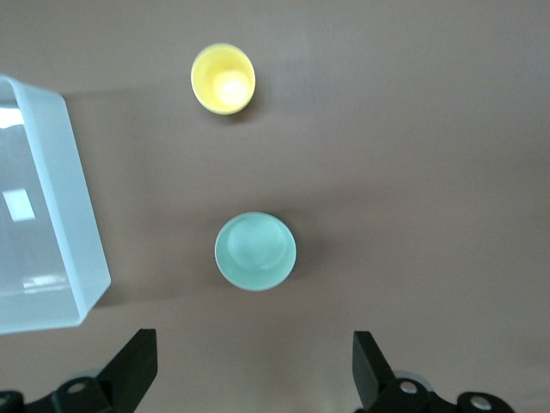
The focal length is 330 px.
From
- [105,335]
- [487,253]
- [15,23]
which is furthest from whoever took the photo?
[105,335]

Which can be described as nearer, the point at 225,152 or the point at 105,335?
the point at 225,152

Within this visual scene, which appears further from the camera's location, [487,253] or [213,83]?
[487,253]

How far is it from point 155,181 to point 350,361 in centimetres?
45.7

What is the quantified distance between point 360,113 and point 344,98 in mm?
32

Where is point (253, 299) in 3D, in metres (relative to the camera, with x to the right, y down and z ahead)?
(-0.042, 0.151, 0.563)

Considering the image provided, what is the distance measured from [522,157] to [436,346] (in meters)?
0.348

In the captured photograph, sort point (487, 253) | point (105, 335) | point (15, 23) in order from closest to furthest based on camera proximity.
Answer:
point (15, 23) → point (487, 253) → point (105, 335)

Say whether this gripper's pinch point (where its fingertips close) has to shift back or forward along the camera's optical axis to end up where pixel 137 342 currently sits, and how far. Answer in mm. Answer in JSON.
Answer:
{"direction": "back", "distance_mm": 30}

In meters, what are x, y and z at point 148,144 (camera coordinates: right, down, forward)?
(-0.191, -0.097, 0.489)

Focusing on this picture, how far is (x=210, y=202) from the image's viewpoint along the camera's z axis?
0.515 m

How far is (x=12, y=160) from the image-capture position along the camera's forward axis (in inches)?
19.31

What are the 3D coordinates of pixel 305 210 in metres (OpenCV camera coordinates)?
(0.043, 0.000, 0.520)

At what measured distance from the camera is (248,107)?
47.6cm

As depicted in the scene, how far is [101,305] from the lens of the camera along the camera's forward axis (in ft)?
1.846

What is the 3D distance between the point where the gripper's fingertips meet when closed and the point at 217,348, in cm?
47.2

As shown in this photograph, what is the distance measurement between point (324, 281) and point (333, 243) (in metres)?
0.068

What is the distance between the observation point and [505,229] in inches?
20.91

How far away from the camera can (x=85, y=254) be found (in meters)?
0.480

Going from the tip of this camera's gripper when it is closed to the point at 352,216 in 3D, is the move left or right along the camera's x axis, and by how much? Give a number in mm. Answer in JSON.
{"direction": "right", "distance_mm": 128}

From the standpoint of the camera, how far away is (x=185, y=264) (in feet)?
1.784

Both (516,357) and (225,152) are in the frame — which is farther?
(516,357)

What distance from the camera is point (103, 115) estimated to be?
0.477 meters

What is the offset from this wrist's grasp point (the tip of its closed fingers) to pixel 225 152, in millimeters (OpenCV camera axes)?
(-67, -147, 330)

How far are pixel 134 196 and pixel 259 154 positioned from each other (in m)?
0.203

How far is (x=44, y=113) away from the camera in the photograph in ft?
1.397

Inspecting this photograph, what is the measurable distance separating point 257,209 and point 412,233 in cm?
25.1
